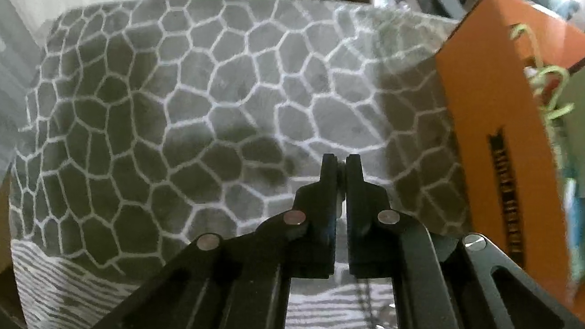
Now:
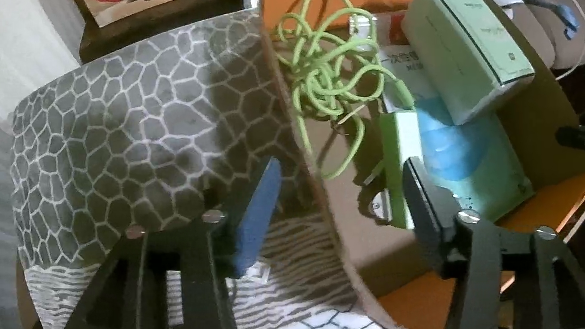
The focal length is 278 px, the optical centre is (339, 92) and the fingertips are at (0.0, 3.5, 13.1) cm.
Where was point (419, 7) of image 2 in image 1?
[582, 81]
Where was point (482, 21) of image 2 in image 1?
out of view
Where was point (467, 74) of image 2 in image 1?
out of view
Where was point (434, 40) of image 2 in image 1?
out of view
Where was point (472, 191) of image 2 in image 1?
[578, 257]
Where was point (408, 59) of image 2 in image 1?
[557, 125]
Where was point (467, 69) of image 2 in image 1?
out of view
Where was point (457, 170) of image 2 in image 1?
[577, 235]
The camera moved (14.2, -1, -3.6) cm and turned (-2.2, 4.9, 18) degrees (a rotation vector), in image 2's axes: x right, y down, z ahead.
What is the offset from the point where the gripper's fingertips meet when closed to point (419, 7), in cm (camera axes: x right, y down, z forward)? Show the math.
Same point in image 1: (582, 81)
Lens distortion: too large to triangulate
Depth ≈ 26.2 cm
Right of the camera ≈ 8.0 cm
Down from the camera ≈ -8.6 cm
Offset = (right, down, depth) − fingertips = (8.0, -8.6, 26.2) − (0.0, 3.5, 13.1) = (8.0, -12.1, 13.1) cm
Would the fingertips close on that exact spot? no
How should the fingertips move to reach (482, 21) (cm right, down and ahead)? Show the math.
Same point in image 1: out of view, so can't triangulate
Depth ≈ 23.4 cm
Right of the camera ≈ 13.7 cm
Down from the camera ≈ -6.8 cm
Offset = (right, down, depth) − fingertips = (13.7, -6.8, 23.4) − (0.0, 3.5, 13.1) = (13.7, -10.3, 10.3) cm
Would the fingertips close on that exact spot? no
